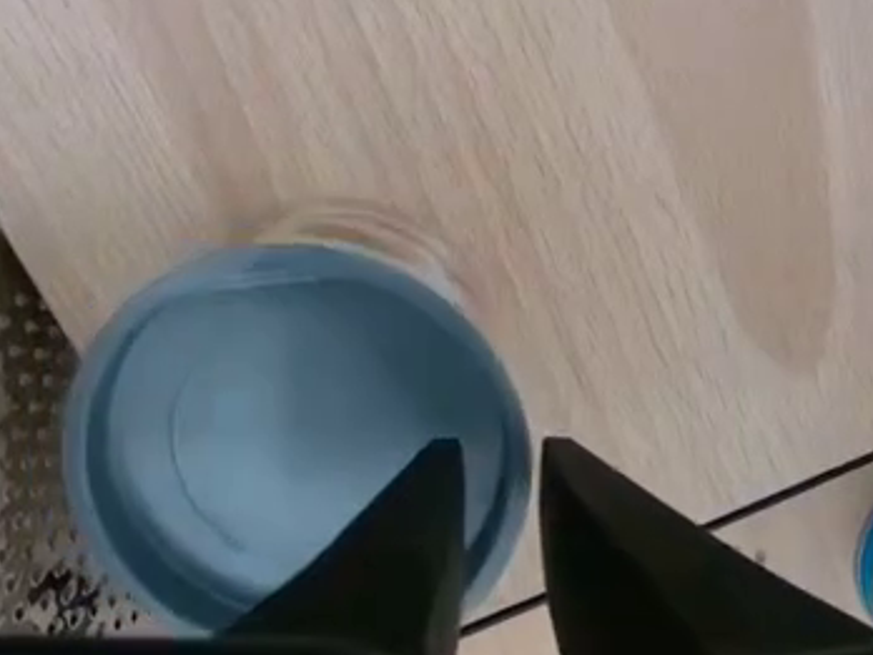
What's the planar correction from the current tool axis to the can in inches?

left by 1.1 inches, up by 0.1 inches

